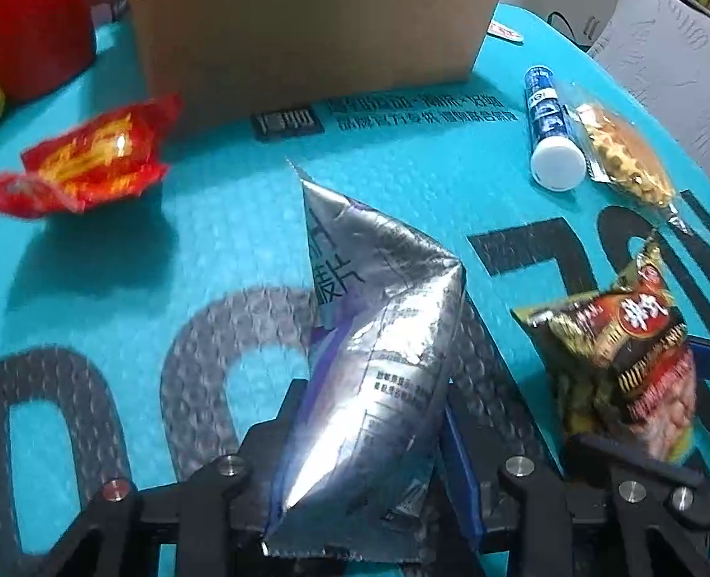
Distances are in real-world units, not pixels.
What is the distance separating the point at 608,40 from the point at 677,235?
56.8 cm

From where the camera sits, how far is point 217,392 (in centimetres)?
12.3

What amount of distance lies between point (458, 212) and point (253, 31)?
0.137m

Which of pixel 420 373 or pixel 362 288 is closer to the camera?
pixel 420 373

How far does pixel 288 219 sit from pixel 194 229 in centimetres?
4.2

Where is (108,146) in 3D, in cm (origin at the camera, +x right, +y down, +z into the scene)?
(-10.8, -6.2, 13.6)

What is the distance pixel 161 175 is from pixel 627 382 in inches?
6.86

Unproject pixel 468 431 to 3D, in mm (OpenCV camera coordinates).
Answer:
(28, 36, 90)

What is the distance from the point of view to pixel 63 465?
0.320 feet

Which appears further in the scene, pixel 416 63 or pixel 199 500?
pixel 416 63

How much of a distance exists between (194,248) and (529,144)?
0.699 feet

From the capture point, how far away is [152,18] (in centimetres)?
12.3

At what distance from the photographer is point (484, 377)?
137mm

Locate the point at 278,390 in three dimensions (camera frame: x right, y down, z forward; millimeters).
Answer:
(-26, 34, 126)

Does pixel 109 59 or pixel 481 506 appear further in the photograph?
pixel 109 59

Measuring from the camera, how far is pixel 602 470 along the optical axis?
0.096m

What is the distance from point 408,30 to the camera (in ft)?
0.641

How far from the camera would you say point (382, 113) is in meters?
0.221

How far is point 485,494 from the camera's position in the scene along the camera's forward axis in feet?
0.227

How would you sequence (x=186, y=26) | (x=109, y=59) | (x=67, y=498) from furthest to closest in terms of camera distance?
(x=109, y=59) → (x=186, y=26) → (x=67, y=498)

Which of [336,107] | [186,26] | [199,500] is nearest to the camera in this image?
[199,500]

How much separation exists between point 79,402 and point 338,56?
211mm

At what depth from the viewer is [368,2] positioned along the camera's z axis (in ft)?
0.543
